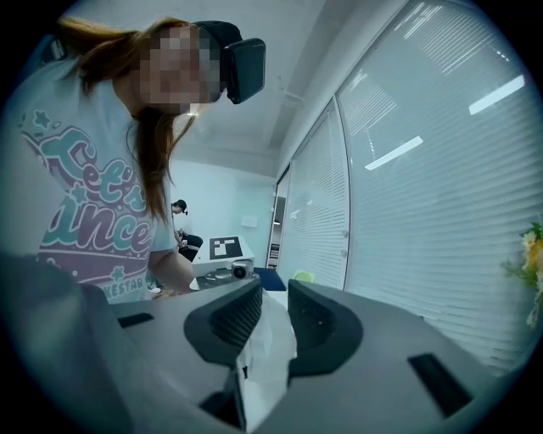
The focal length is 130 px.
distance from camera to the spot at column 254, row 234 (feet)? Round it.
8 feet

Say the depth of the spot at column 346, row 258. Report lengths in feet. Round it.
2 feet

How far is the spot at column 329, row 242 from where the picture was taken (feet)? Round it.
2 feet

How far is the spot at column 293, row 186 from where the picture was taken (feet)? Round it.
5 feet

Which of the spot at column 264, row 164 or the spot at column 233, row 270 is the shorter distance from the camera?
the spot at column 233, row 270

Compute the norm of the vector from the spot at column 264, row 164 to the spot at column 233, row 270. Report lengths in feet. Round it.
9 feet

Using depth, how far is the spot at column 346, row 258 from the spot at column 254, row 234 (feet)? Round it.
7 feet

